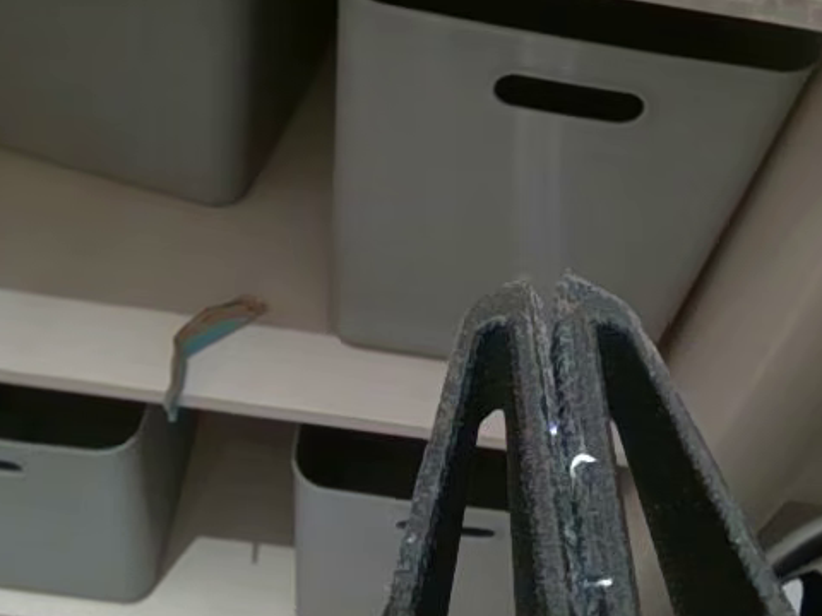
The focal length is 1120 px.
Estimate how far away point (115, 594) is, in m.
1.05
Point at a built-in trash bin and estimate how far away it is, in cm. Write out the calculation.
Location: (560, 115)
Edge pixels: (336, 145), (731, 210)
Span in the image = sqrt((731 - 336)**2 + (210 - 145)**2) = 400 px
Physical span ~ 23.0 cm
Distance = focal length * physical span / span in the image = 1120 * 23.0 / 400 = 64.4 cm
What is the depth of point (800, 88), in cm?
57.9
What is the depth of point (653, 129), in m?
0.60
